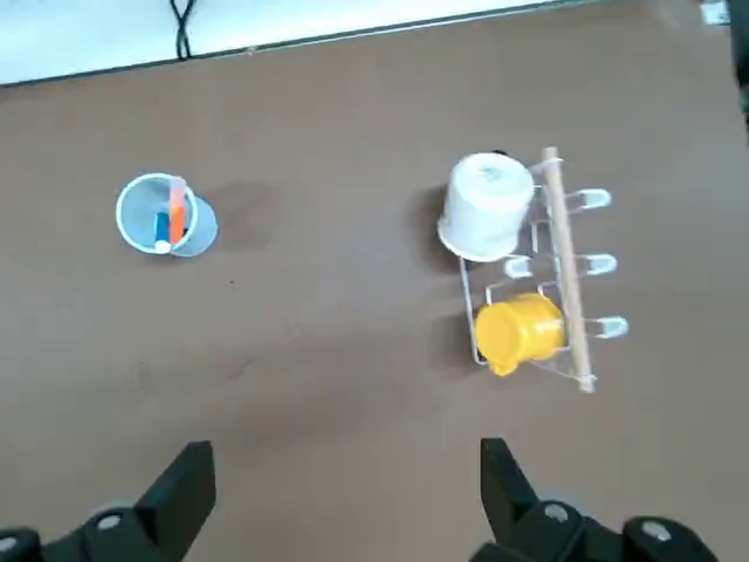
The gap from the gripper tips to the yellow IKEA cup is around 33 cm.
